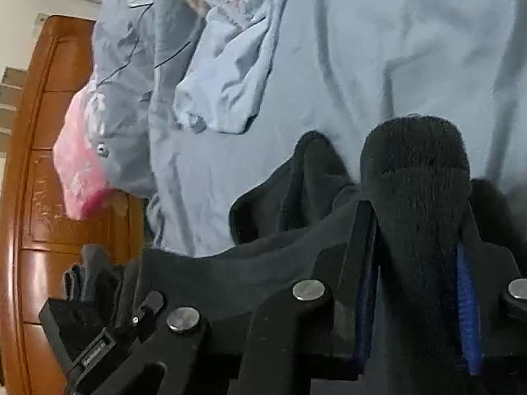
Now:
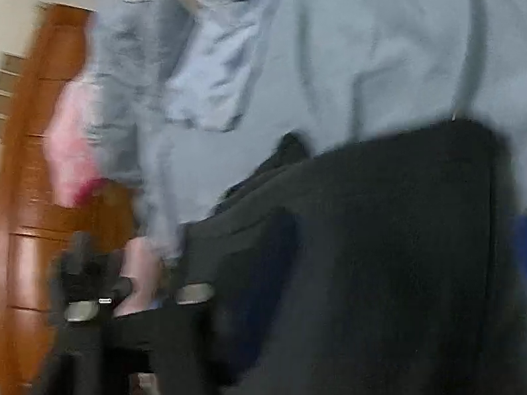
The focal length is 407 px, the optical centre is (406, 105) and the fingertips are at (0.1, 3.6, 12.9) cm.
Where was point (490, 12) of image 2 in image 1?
out of view
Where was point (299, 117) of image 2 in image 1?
[322, 113]
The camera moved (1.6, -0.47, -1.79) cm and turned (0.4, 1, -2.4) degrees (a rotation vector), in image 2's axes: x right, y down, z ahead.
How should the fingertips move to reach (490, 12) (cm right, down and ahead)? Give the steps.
In image 1: out of view, so can't triangulate
Depth by eye ~ 18.5 cm
Right of the camera ~ 4.0 cm
Down from the camera ~ -4.4 cm
Offset = (right, down, depth) - fingertips = (4.0, -4.4, 18.5) - (0.1, 3.6, 12.9) = (3.9, -8.0, 5.6) cm
Between the fingers? no
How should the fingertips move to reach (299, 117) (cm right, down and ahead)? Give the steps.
In image 1: (322, 113)
Lens distortion: too large to triangulate
Depth by eye ~ 29.0 cm
Right of the camera ~ -7.8 cm
Down from the camera ~ 0.9 cm
Offset = (right, down, depth) - fingertips = (-7.8, 0.9, 29.0) - (0.1, 3.6, 12.9) = (-7.9, -2.7, 16.1) cm
Between the fingers? no
